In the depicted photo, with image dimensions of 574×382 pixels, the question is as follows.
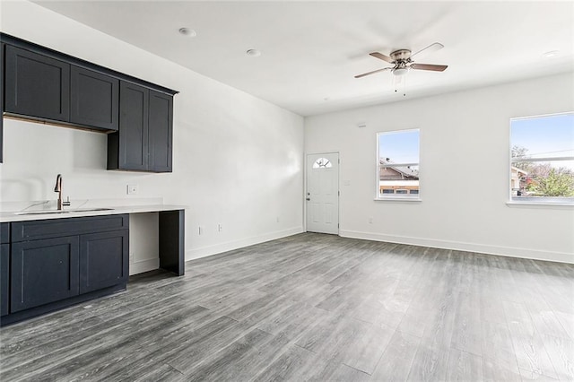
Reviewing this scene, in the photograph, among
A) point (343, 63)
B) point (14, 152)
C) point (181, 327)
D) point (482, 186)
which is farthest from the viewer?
point (482, 186)

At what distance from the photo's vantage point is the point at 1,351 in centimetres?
196

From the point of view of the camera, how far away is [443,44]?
3562 millimetres

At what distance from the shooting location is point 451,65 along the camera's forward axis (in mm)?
4211

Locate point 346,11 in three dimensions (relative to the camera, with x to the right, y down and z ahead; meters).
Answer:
(0.64, -1.92, 2.92)

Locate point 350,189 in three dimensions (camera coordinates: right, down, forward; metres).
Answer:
(1.54, -0.03, 6.64)

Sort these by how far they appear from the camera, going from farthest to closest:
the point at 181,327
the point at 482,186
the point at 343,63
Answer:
the point at 482,186 > the point at 343,63 > the point at 181,327

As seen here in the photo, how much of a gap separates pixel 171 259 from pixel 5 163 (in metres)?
2.02

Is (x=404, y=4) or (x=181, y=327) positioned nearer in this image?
(x=181, y=327)

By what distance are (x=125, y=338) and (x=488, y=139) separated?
6.18 m

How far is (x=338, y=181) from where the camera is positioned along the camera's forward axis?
22.4ft

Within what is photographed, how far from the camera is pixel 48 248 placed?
8.31 feet

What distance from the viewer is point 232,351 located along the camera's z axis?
200 centimetres

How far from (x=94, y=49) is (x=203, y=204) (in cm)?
253

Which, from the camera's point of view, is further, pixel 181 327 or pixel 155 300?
pixel 155 300

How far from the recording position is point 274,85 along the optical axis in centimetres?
509

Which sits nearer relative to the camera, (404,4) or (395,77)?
(404,4)

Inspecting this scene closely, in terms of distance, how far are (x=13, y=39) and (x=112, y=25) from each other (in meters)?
1.04

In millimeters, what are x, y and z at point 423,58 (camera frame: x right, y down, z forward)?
(1999, -1933, 3994)

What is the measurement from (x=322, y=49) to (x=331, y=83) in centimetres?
129

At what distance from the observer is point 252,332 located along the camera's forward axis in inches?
89.8

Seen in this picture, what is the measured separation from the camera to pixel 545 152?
15.4ft

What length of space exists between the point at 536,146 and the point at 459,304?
3.78 metres
